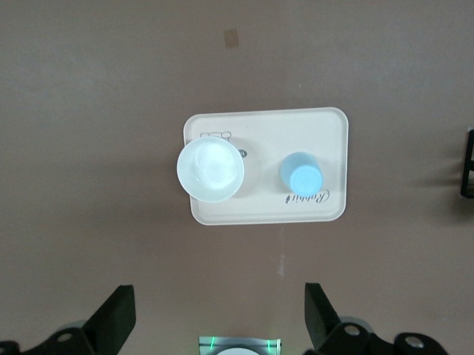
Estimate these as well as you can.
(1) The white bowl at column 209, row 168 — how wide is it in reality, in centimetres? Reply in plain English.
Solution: Measured across, the white bowl at column 209, row 168 comes to 11.9 centimeters.
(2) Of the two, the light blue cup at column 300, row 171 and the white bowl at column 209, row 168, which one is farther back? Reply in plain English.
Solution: Measured from the camera, the farther of the light blue cup at column 300, row 171 and the white bowl at column 209, row 168 is the white bowl.
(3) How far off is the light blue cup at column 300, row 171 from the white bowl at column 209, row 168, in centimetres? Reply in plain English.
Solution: The straight-line distance between the white bowl at column 209, row 168 and the light blue cup at column 300, row 171 is 17.5 centimeters.
